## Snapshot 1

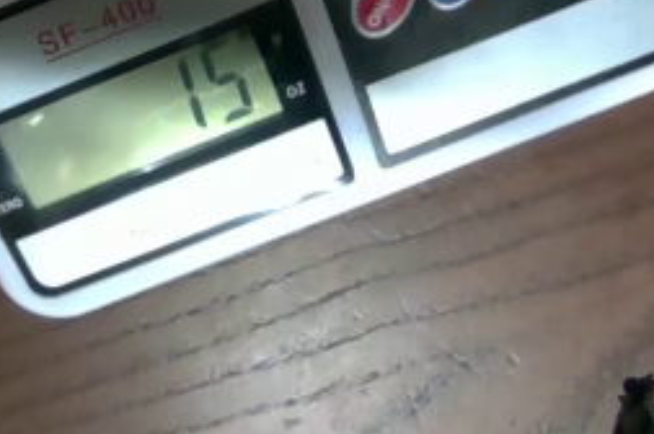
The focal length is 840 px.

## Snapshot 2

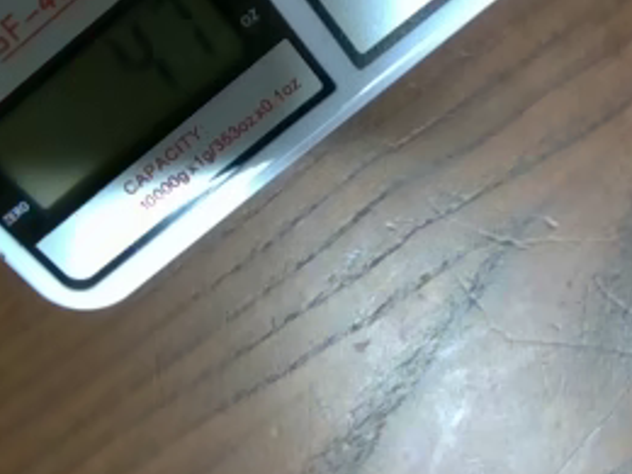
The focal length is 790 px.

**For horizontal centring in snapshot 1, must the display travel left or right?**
right

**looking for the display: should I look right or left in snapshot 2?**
left

